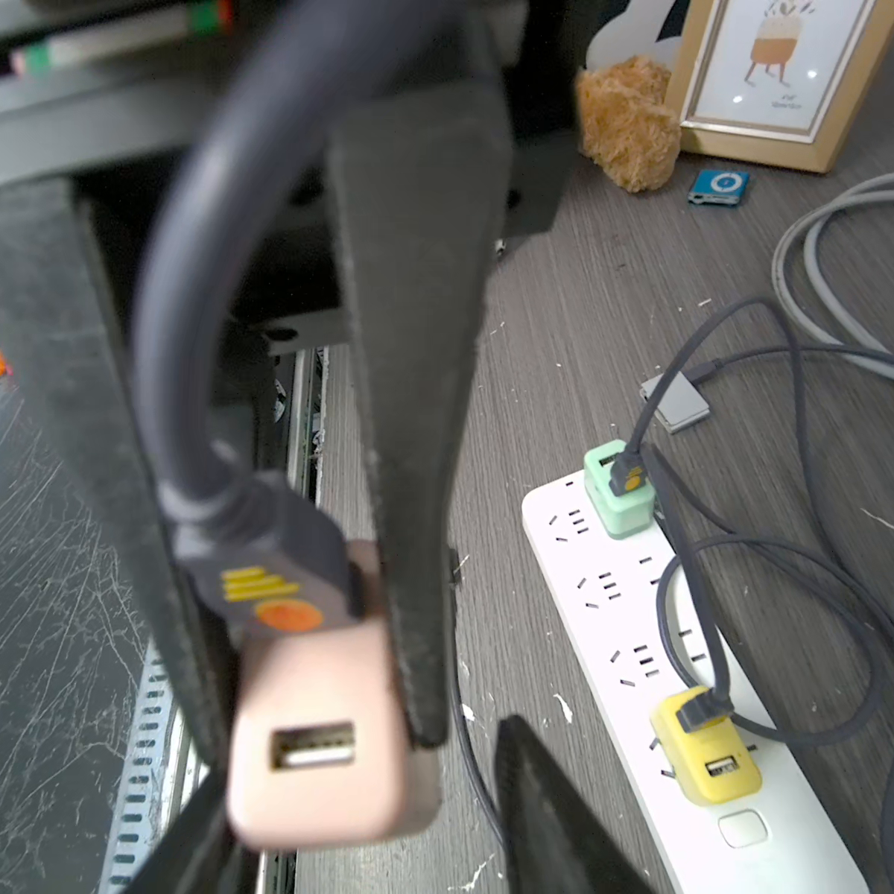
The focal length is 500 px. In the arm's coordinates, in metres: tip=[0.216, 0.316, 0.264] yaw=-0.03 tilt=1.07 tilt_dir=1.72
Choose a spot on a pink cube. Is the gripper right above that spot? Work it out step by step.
Pink cube: at (330, 766)
Spot straight below the gripper: (395, 737)
Gap right in the picture ~ -0.001 m
Gap up in the picture ~ -0.006 m
Picture right, in the arm's axes = (cos(yaw), sin(yaw)) = (cos(-0.03), sin(-0.03)) = (1.000, -0.030)
Picture up, in the arm's axes = (-sin(yaw), cos(yaw)) = (0.030, 1.000)
Move = gap right * picture right + gap up * picture up = -0.001 * (1.000, -0.030) + (-0.006) * (0.030, 1.000) = (-0.001, -0.006) m
New position = tip + move = (0.216, 0.316) + (-0.001, -0.006) = (0.215, 0.310) m
Distance to move = sqrt((-0.001)**2 + (-0.006)**2) = 0.006 m
Lined up (within 0.02 m)? 0.006 < 0.02, so yes
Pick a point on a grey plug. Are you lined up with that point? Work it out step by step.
Grey plug: at (272, 576)
Spot straight below the gripper: (395, 737)
Gap right in the picture ~ -0.002 m
Gap up in the picture ~ 0.014 m
Picture right, in the arm's axes = (cos(yaw), sin(yaw)) = (cos(-0.03), sin(-0.03)) = (1.000, -0.030)
Picture up, in the arm's axes = (-sin(yaw), cos(yaw)) = (0.030, 1.000)
Move = gap right * picture right + gap up * picture up = -0.002 * (1.000, -0.030) + 0.014 * (0.030, 1.000) = (-0.002, 0.014) m
New position = tip + move = (0.216, 0.316) + (-0.002, 0.014) = (0.214, 0.330) m
Distance to move = sqrt((-0.002)**2 + 0.014**2) = 0.014 m
Lined up (within 0.02 m)? 0.014 < 0.02, so yes
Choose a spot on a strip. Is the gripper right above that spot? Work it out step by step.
Strip: at (570, 572)
Spot straight below the gripper: (395, 737)
Gap right in the picture ~ 0.043 m
Gap up in the picture ~ 0.102 m
Picture right, in the arm's axes = (cos(yaw), sin(yaw)) = (cos(-0.03), sin(-0.03)) = (1.000, -0.030)
Picture up, in the arm's axes = (-sin(yaw), cos(yaw)) = (0.030, 1.000)
Move = gap right * picture right + gap up * picture up = 0.043 * (1.000, -0.030) + 0.102 * (0.030, 1.000) = (0.046, 0.101) m
New position = tip + move = (0.216, 0.316) + (0.046, 0.101) = (0.262, 0.417) m
Distance to move = sqrt(0.046**2 + 0.101**2) = 0.111 m
Lined up (within 0.02 m)? 0.111 >= 0.02, so no
